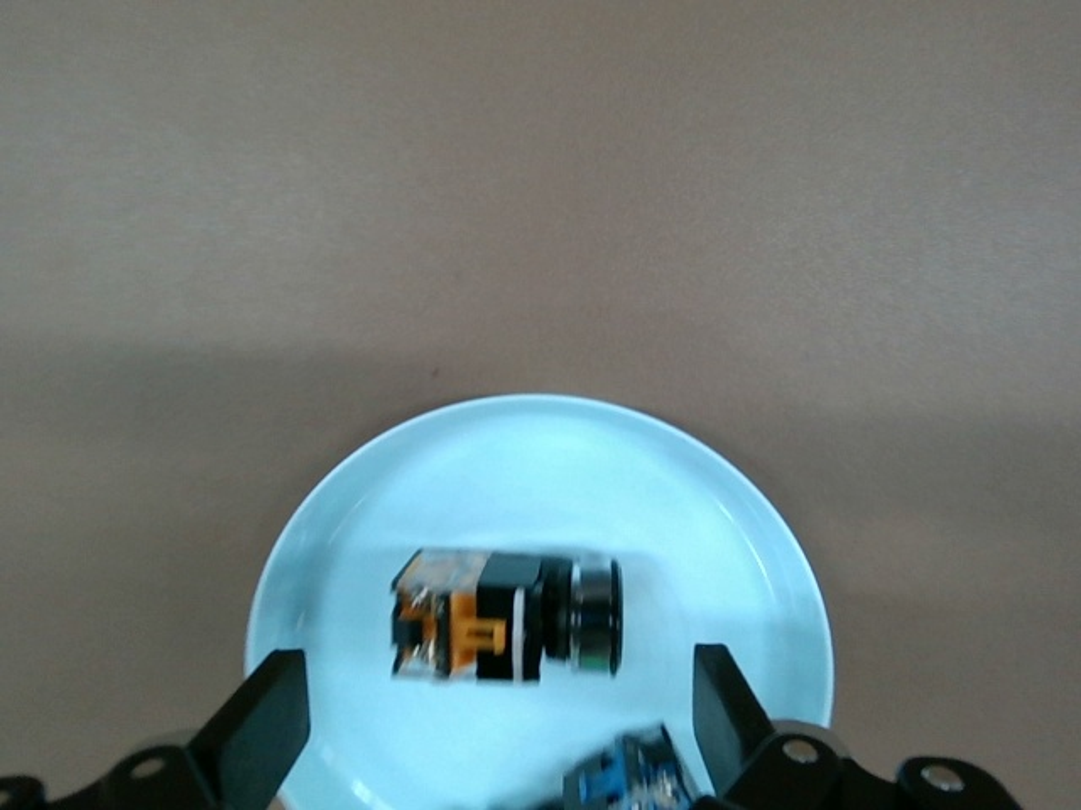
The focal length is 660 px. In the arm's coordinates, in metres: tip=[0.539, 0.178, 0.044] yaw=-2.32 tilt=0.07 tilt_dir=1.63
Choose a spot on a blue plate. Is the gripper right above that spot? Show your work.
Blue plate: pixel (509, 473)
Where the gripper would land: (512, 624)
Gap right in the image ~ -0.004 m
Gap up in the image ~ 0.035 m
Image right, in the arm's axes = (cos(yaw), sin(yaw)) = (cos(-2.32), sin(-2.32)) = (-0.681, -0.732)
Image up, in the arm's axes = (-sin(yaw), cos(yaw)) = (0.732, -0.681)
Move = gap right * image right + gap up * image up = -0.004 * (-0.681, -0.732) + 0.035 * (0.732, -0.681) = (0.028, -0.021) m
Target = tip + move = (0.539, 0.178) + (0.028, -0.021) = (0.567, 0.157) m
Distance to move = sqrt(0.028**2 + (-0.021)**2) = 0.035 m
Lined up (within 0.02 m)? 0.035 >= 0.02, so no
